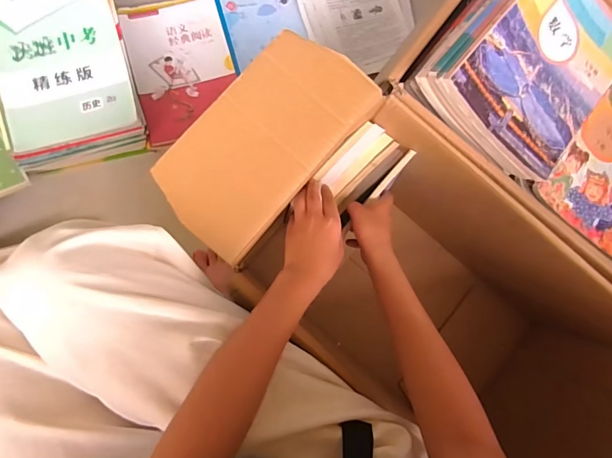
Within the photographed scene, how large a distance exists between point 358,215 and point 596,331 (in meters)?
0.40

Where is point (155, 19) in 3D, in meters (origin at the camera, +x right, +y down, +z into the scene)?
(-0.290, -0.405, 0.748)

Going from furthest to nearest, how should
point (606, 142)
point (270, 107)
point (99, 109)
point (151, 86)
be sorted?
1. point (151, 86)
2. point (99, 109)
3. point (606, 142)
4. point (270, 107)

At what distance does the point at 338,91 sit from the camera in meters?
0.48

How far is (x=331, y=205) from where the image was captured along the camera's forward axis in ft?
1.65

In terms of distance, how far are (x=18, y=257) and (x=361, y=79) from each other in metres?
0.42

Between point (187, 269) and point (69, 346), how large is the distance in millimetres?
133

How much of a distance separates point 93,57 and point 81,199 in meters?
0.26

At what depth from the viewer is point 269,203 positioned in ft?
1.53

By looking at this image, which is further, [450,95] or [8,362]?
[450,95]

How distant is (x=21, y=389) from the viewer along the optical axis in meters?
0.36

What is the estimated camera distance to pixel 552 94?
518 millimetres

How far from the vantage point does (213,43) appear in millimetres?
758

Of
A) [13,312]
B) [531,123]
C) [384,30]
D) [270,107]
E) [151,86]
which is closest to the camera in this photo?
[13,312]

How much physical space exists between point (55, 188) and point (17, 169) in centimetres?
7.3

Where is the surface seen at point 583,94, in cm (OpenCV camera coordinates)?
(37.3, -18.1, 52.9)

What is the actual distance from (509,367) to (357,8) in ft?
2.47

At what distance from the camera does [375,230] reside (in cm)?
49.3

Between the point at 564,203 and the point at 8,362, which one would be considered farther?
the point at 564,203

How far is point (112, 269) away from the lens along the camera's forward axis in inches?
14.59

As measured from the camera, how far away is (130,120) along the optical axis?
631mm

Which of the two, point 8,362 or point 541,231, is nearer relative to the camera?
point 8,362

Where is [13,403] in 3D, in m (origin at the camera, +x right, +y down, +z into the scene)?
(-0.255, 0.151, 0.355)
